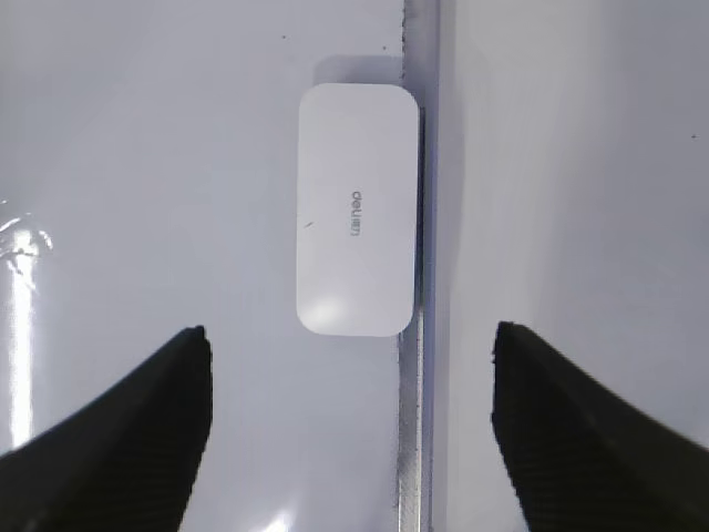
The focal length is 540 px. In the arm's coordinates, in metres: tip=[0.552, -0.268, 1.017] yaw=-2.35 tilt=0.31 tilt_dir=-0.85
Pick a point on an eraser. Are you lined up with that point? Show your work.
Eraser: pixel (357, 210)
Spot straight below the gripper: (338, 258)
Gap right in the picture ≈ 0.009 m
Gap up in the picture ≈ 0.025 m
Picture right, in the arm's axes = (cos(yaw), sin(yaw)) = (cos(-2.35), sin(-2.35)) = (-0.703, -0.711)
Picture up, in the arm's axes = (-sin(yaw), cos(yaw)) = (0.711, -0.703)
Move = gap right × picture right + gap up × picture up = 0.009 × (-0.703, -0.711) + 0.025 × (0.711, -0.703) = (0.011, -0.024) m
Goal = tip + move = (0.552, -0.268) + (0.011, -0.024) = (0.563, -0.292) m
Distance to move = √(0.011² + (-0.024)²) = 0.026 m
Lined up (within 0.02 m)? 0.026 ≥ 0.02, so no
